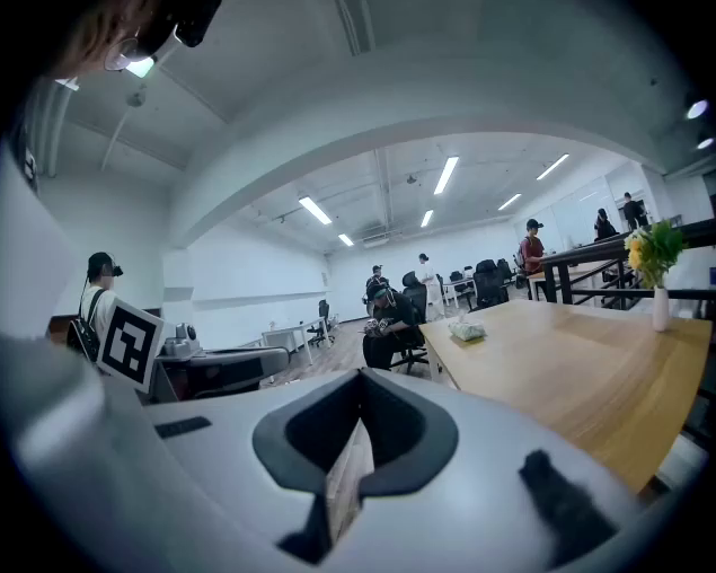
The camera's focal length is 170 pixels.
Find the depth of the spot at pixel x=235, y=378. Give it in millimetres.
134 millimetres.
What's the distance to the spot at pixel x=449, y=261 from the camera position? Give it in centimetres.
548.4 centimetres.
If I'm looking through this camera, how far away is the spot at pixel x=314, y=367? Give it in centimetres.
284.2 centimetres.
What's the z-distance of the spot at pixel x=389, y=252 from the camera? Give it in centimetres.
587.8 centimetres.
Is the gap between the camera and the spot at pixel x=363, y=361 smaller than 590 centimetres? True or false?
True.
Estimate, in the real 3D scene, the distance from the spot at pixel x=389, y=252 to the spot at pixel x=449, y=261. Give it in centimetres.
213.0 centimetres.
